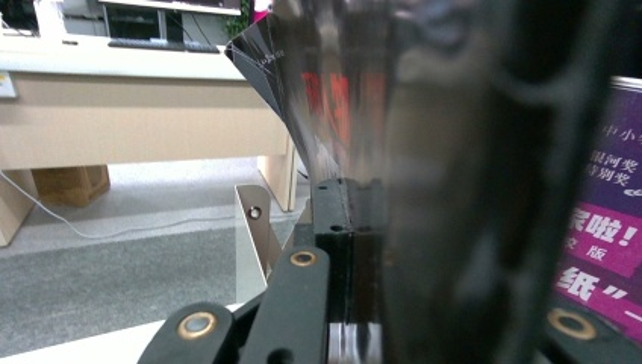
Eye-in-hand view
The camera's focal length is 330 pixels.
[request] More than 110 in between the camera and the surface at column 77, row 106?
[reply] No.
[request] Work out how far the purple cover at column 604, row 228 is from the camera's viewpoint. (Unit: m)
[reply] 0.128
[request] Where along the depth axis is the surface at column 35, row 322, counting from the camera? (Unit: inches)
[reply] 39.8
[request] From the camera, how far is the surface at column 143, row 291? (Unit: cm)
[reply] 117.0
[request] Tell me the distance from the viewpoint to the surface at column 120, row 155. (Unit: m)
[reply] 1.271
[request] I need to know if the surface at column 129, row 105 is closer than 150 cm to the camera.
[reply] Yes.
